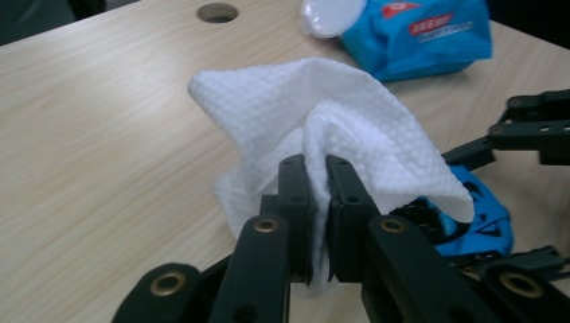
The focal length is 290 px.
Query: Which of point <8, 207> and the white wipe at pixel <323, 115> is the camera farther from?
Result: point <8, 207>
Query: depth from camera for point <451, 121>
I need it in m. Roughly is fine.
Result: 0.26 m
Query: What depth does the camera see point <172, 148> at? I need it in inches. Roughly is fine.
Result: 9 in
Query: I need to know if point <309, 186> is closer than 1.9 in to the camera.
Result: no
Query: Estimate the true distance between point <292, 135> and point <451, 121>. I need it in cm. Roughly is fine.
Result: 20 cm
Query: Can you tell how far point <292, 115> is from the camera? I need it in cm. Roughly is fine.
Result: 12 cm
